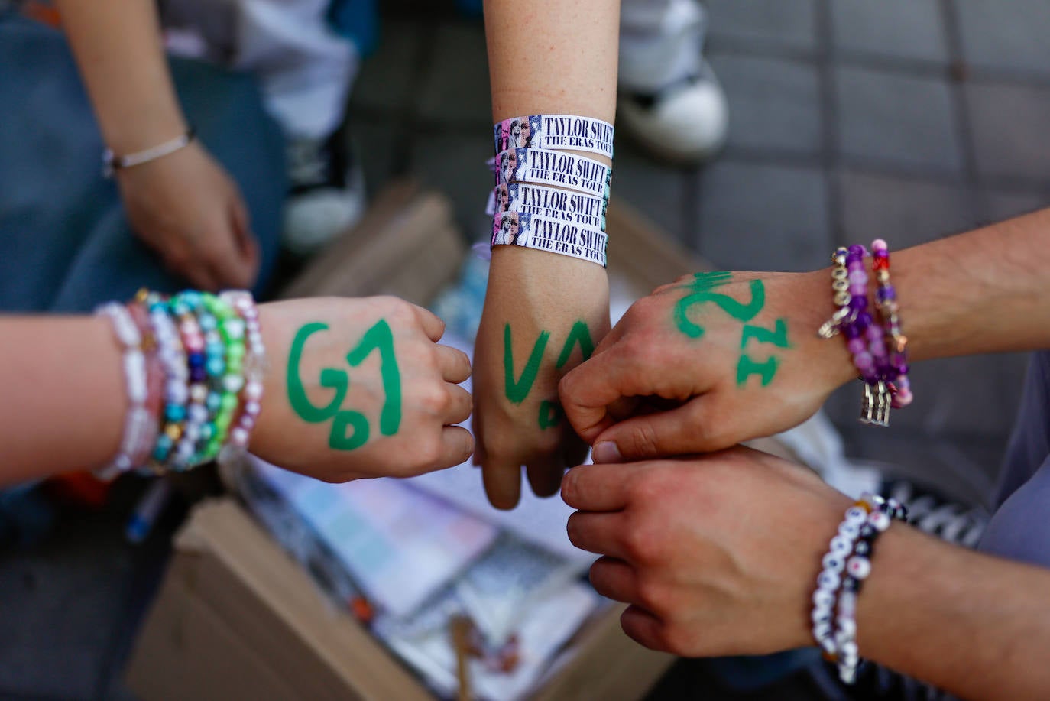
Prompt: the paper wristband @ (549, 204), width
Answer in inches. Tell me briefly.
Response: Edge to edge, the paper wristband @ (549, 204) spans 0.5 inches.

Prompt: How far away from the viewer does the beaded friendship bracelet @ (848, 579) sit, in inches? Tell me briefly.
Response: The camera sees the beaded friendship bracelet @ (848, 579) at a depth of 15.7 inches.

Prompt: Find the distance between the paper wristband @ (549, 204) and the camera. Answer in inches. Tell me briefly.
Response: The camera sees the paper wristband @ (549, 204) at a depth of 19.3 inches.

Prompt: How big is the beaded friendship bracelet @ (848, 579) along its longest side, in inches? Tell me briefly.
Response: Measured along its longest side, the beaded friendship bracelet @ (848, 579) is about 2.5 inches.

